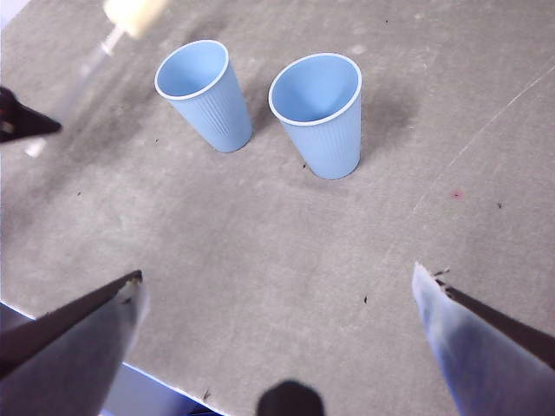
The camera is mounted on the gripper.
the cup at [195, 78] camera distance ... 45 cm.
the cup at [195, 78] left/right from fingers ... 10 cm left.
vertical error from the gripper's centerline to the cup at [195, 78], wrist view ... 5 cm up.
